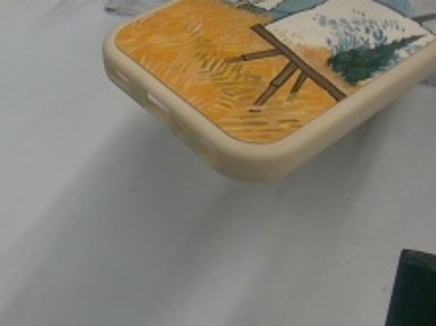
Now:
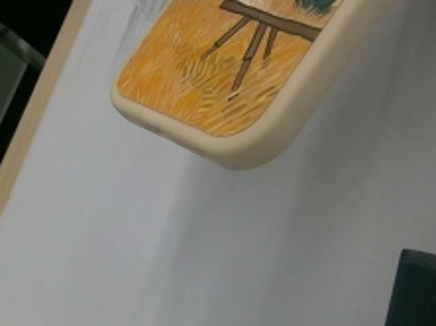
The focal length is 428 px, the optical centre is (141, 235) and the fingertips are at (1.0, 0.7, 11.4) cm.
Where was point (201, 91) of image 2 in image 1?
[220, 89]
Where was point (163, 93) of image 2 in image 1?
[176, 71]
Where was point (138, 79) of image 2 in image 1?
[145, 44]
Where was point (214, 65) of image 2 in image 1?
[238, 73]
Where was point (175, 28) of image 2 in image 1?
[198, 20]
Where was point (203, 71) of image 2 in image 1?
[225, 73]
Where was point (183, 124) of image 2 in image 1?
[195, 111]
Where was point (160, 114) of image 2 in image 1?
[167, 89]
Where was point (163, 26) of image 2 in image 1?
[183, 12]
